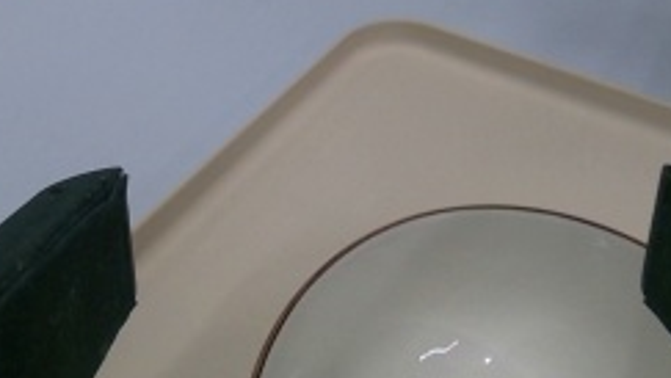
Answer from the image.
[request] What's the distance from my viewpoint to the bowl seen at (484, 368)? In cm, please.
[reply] 17.8 cm
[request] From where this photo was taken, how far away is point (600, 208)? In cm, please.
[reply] 24.0 cm
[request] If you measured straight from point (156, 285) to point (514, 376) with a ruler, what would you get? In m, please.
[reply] 0.122 m
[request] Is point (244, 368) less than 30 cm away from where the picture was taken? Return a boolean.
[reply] true
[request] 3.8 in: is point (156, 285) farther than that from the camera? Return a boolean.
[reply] true
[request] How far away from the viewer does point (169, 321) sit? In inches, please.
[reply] 8.0 in
